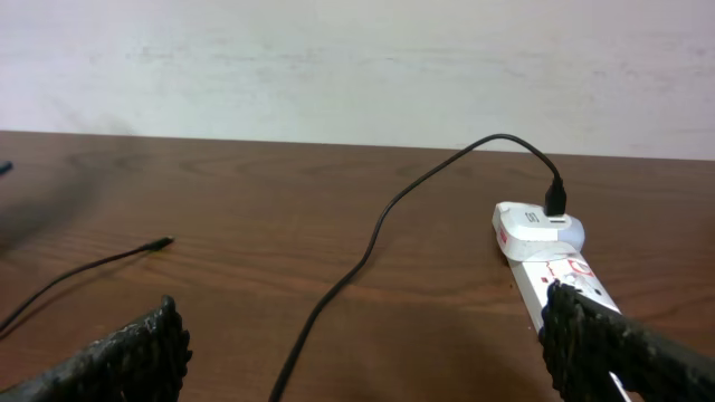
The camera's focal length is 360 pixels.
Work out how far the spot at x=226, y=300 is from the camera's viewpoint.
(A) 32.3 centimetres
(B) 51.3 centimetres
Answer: A
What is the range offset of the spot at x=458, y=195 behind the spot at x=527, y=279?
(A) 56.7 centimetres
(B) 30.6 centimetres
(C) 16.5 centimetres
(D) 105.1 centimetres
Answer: C
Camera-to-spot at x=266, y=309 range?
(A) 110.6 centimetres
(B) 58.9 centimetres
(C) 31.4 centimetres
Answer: C
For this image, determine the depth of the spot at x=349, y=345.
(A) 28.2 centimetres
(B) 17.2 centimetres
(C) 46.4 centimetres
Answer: A
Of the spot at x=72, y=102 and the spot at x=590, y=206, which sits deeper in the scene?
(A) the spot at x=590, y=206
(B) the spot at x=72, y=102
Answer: B
